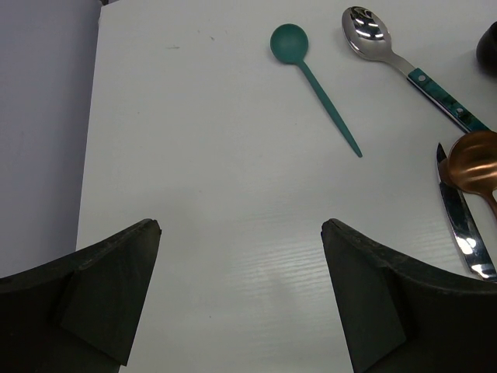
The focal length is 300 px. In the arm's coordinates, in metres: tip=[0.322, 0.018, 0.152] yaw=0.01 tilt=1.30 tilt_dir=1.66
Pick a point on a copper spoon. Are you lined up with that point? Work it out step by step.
Copper spoon: pixel (471, 166)
Spot straight below the gripper: (288, 265)
Gap right in the picture ≈ 0.155 m
Gap up in the picture ≈ 0.065 m
Picture right, in the arm's axes = (cos(yaw), sin(yaw)) = (cos(0.01), sin(0.01)) = (1.000, 0.010)
Picture up, in the arm's axes = (-sin(yaw), cos(yaw)) = (-0.010, 1.000)
Move = gap right × picture right + gap up × picture up = 0.155 × (1.000, 0.010) + 0.065 × (-0.010, 1.000) = (0.154, 0.067) m
New position = tip + move = (0.322, 0.018) + (0.154, 0.067) = (0.476, 0.085) m
Distance to move = √(0.154² + 0.067²) = 0.168 m
Lined up (within 0.02 m)? 0.168 ≥ 0.02, so no
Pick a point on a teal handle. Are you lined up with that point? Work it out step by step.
Teal handle: pixel (323, 97)
Spot straight below the gripper: (288, 265)
Gap right in the picture ≈ 0.048 m
Gap up in the picture ≈ 0.166 m
Picture right, in the arm's axes = (cos(yaw), sin(yaw)) = (cos(0.01), sin(0.01)) = (1.000, 0.010)
Picture up, in the arm's axes = (-sin(yaw), cos(yaw)) = (-0.010, 1.000)
Move = gap right × picture right + gap up × picture up = 0.048 × (1.000, 0.010) + 0.166 × (-0.010, 1.000) = (0.046, 0.166) m
New position = tip + move = (0.322, 0.018) + (0.046, 0.166) = (0.368, 0.184) m
Distance to move = √(0.046² + 0.166²) = 0.172 m
Lined up (within 0.02 m)? 0.172 ≥ 0.02, so no
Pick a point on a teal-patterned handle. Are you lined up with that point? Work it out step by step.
Teal-patterned handle: pixel (460, 114)
Spot straight below the gripper: (288, 265)
Gap right in the picture ≈ 0.161 m
Gap up in the picture ≈ 0.119 m
Picture right, in the arm's axes = (cos(yaw), sin(yaw)) = (cos(0.01), sin(0.01)) = (1.000, 0.010)
Picture up, in the arm's axes = (-sin(yaw), cos(yaw)) = (-0.010, 1.000)
Move = gap right × picture right + gap up × picture up = 0.161 × (1.000, 0.010) + 0.119 × (-0.010, 1.000) = (0.160, 0.121) m
New position = tip + move = (0.322, 0.018) + (0.160, 0.121) = (0.482, 0.139) m
Distance to move = √(0.160² + 0.121²) = 0.201 m
Lined up (within 0.02 m)? 0.201 ≥ 0.02, so no
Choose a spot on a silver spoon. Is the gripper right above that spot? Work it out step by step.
Silver spoon: pixel (368, 36)
Spot straight below the gripper: (288, 265)
Gap right in the picture ≈ 0.098 m
Gap up in the picture ≈ 0.215 m
Picture right, in the arm's axes = (cos(yaw), sin(yaw)) = (cos(0.01), sin(0.01)) = (1.000, 0.010)
Picture up, in the arm's axes = (-sin(yaw), cos(yaw)) = (-0.010, 1.000)
Move = gap right × picture right + gap up × picture up = 0.098 × (1.000, 0.010) + 0.215 × (-0.010, 1.000) = (0.096, 0.216) m
New position = tip + move = (0.322, 0.018) + (0.096, 0.216) = (0.418, 0.234) m
Distance to move = √(0.096² + 0.216²) = 0.236 m
Lined up (within 0.02 m)? 0.236 ≥ 0.02, so no
